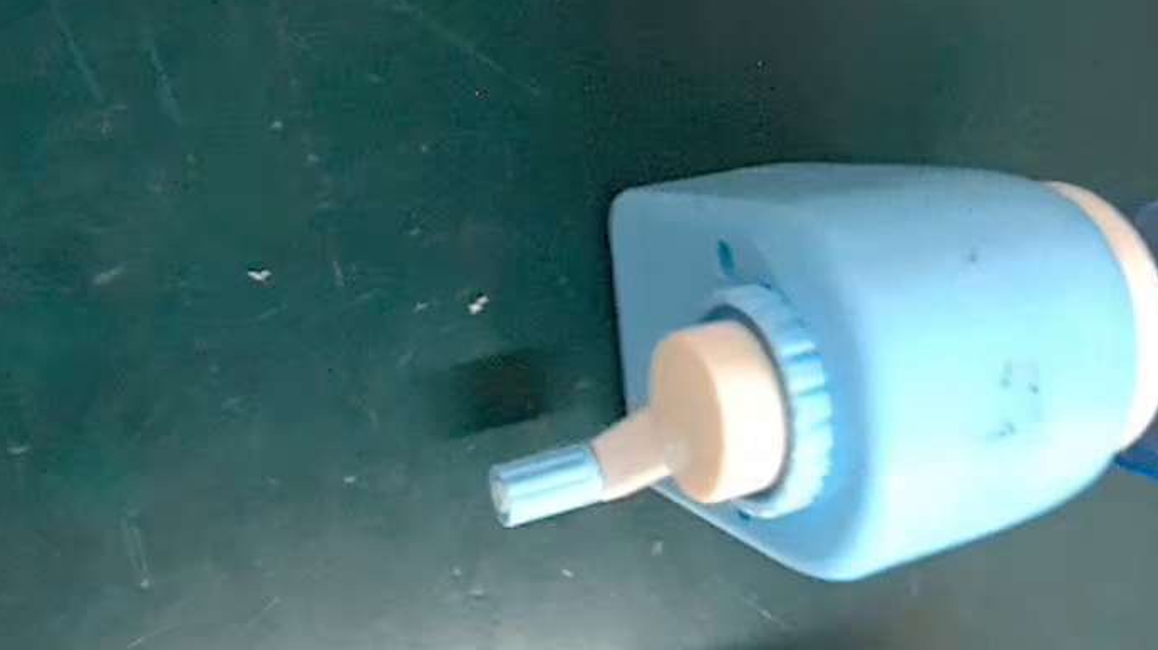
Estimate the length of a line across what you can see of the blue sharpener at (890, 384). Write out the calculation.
True size ≈ 6.2 cm
Opposite edges: (855, 582), (929, 168)
Size in pixels = √((929 − 855)² + (582 − 168)²) = 421 px
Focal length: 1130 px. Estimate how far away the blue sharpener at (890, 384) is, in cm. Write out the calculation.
Distance from the camera = focal length × true size ÷ size in pixels = 1130 × 6.2 ÷ 421 = 16.6 cm
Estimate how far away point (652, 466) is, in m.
0.185
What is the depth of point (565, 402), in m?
0.226
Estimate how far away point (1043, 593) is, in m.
0.294
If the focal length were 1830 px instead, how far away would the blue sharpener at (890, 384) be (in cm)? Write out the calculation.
Distance from the camera = focal length × true size ÷ size in pixels = 1830 × 6.2 ÷ 421 = 27.0 cm
